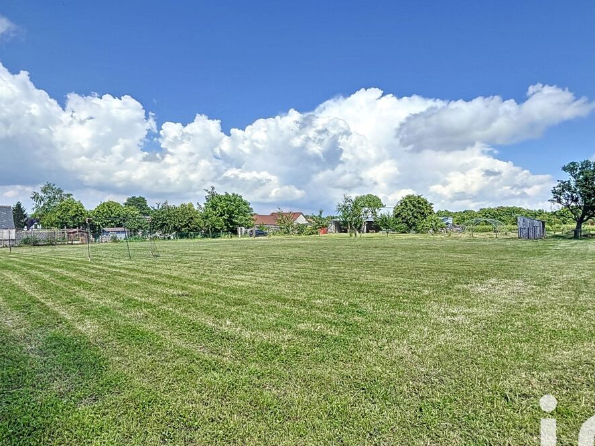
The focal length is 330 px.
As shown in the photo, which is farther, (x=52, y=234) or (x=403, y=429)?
(x=52, y=234)

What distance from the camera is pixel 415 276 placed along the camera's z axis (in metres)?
9.58

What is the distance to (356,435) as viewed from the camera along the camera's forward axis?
7.55ft

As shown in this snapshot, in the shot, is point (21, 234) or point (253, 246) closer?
point (253, 246)

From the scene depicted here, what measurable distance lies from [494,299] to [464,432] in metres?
5.02

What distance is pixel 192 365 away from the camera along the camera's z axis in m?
3.41

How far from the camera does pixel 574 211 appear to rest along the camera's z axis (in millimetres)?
32953

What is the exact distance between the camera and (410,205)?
209ft

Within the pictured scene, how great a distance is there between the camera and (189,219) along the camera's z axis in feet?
172

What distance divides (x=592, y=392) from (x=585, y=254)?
1733cm

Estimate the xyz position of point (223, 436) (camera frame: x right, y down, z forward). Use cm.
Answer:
(-53, 152, 224)

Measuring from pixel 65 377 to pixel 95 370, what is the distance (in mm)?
271

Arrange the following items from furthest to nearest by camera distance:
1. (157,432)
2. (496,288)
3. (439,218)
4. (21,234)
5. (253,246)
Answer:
(439,218) > (21,234) > (253,246) > (496,288) > (157,432)

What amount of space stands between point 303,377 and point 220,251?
18.2 m

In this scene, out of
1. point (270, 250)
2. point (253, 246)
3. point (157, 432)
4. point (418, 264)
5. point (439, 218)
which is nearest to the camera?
point (157, 432)

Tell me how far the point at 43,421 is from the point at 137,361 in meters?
1.16

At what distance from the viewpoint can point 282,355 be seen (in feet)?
12.1

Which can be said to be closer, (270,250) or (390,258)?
(390,258)

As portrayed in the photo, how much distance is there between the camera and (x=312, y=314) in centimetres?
547

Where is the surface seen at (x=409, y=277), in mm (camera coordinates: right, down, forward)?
(3012, 1541, 9325)

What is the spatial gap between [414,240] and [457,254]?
52.1ft

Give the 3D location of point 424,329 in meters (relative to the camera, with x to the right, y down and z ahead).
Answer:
(1.75, 1.51, 4.75)

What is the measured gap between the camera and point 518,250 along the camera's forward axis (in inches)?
749
